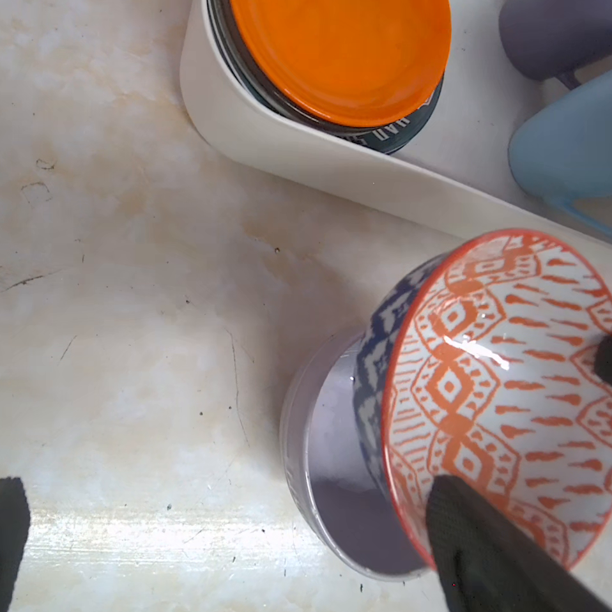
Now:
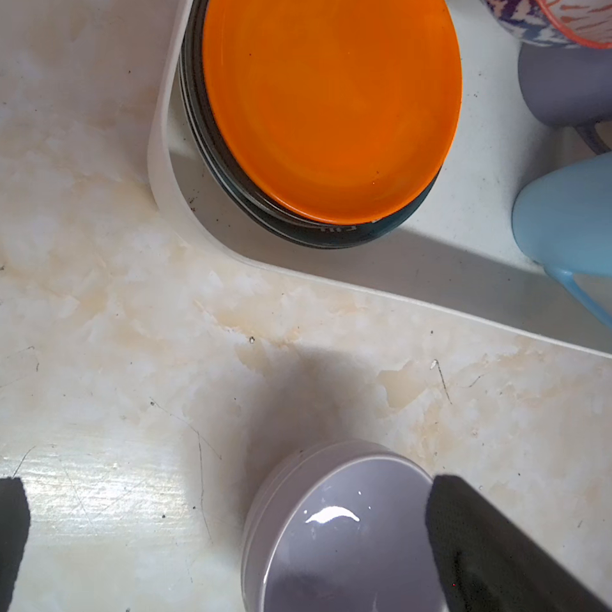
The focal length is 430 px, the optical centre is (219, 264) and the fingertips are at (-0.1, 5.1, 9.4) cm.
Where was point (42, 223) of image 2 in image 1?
[87, 130]
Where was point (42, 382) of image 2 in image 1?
[87, 272]
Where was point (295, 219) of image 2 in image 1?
[311, 119]
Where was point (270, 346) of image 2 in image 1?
[294, 258]
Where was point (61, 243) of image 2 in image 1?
[104, 149]
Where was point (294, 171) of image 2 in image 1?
[307, 79]
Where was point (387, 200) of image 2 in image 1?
[391, 108]
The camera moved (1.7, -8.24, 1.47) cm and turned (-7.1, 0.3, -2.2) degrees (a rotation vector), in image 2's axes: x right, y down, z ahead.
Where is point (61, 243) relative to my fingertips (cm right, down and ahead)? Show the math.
Match in image 1: (104, 149)
Lens distortion: small
With the camera's turn undone = (104, 149) rotated by (7.1, -0.3, 2.2) degrees = (102, 85)
Disparity in y = 85 − 243 = -158 px
Pixels from centre = 85 − 264 = -179 px
Depth = (focal length × move down − pixels from centre × move ahead) ÷ disparity = (430 × (-8.24) − (-179) × 1.47) ÷ (-158) = (-3543.2 − (-263.13)) ÷ (-158) = -3280.07 ÷ (-158) = 20.8 cm
Right of the camera = (x − centre x) × depth ÷ focal length = (61 − 219) × 20.8 ÷ 430 = -7.6 cm
Down from the camera = (y − centre y) × depth ÷ focal length = (243 − 264) × 20.8 ÷ 430 = -1.0 cm
Offset = (right, down, depth) − fingertips = (-7.6, -1.0, 20.8) − (-0.1, 5.1, 9.4) = (-7.5, -6.1, 11.4) cm
Is that point where the fingertips would close? no
